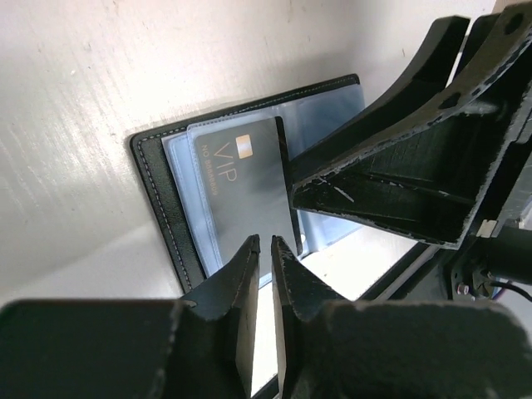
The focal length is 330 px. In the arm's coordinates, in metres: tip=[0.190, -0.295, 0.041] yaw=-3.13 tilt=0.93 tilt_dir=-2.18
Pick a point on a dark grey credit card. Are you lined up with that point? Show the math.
Dark grey credit card: pixel (243, 158)
Where the gripper would land if it went straight down: (235, 231)
Error right in the image ≈ 0.004 m
Error up in the image ≈ 0.038 m
Image right, in the arm's axes = (cos(yaw), sin(yaw)) = (cos(-3.13), sin(-3.13)) = (-1.000, -0.012)
Image up, in the arm's axes = (-sin(yaw), cos(yaw)) = (0.012, -1.000)
Move = error right × image right + error up × image up = 0.004 × (-1.000, -0.012) + 0.038 × (0.012, -1.000) = (-0.004, -0.038) m
Goal = tip + move = (0.190, -0.295) + (-0.004, -0.038) = (0.186, -0.333) m
Distance to move = √((-0.004)² + (-0.038)²) = 0.038 m
Lined up (within 0.02 m)? 0.038 ≥ 0.02, so no
